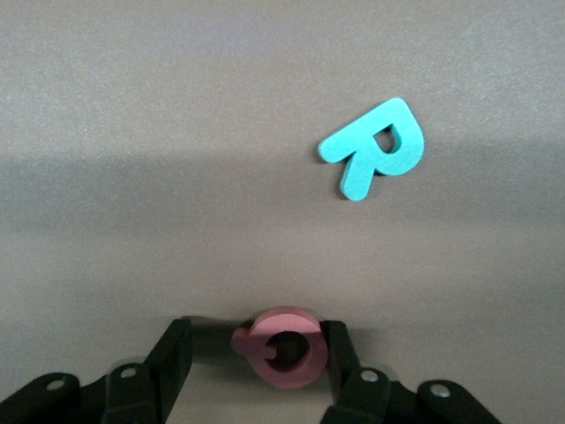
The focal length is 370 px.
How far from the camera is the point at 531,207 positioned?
13.8cm

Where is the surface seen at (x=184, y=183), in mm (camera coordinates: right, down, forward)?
(-38, -11, 142)

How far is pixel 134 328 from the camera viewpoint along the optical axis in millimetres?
154

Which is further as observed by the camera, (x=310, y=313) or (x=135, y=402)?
(x=310, y=313)

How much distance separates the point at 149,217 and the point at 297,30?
89 mm

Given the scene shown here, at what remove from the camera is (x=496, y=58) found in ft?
0.42

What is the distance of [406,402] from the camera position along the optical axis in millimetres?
109

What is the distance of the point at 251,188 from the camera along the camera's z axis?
141mm

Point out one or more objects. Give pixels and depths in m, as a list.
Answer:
- small pink round letter (282, 346): 0.150 m

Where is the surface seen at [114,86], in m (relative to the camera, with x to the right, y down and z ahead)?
(-0.062, -0.046, 0.136)

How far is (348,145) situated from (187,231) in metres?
0.07

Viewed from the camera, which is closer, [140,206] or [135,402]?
[135,402]

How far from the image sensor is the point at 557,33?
0.13 m

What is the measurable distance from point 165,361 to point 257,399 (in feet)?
0.17

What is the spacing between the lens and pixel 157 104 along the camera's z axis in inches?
5.38

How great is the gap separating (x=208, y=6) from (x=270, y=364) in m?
0.14

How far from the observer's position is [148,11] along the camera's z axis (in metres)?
0.13
